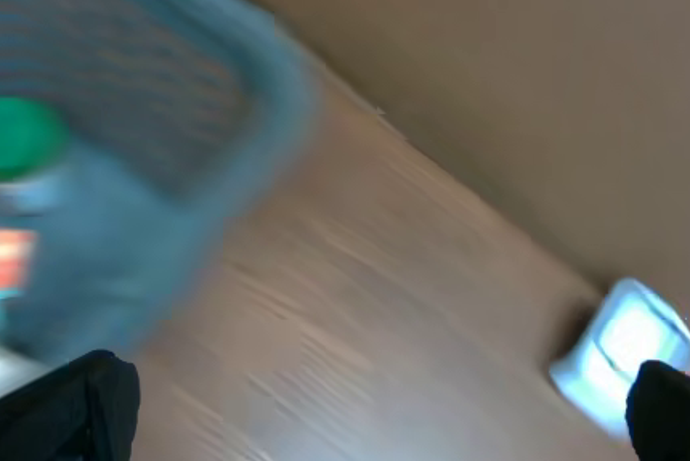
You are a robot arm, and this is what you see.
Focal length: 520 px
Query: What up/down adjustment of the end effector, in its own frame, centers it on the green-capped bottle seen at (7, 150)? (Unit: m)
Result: 0.067 meters down.
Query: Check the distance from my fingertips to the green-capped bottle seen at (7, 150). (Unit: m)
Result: 0.416 meters.
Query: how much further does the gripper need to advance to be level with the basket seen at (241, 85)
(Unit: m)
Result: 0.236 meters.
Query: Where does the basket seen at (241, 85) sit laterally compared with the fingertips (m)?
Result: 0.081 meters to the left.
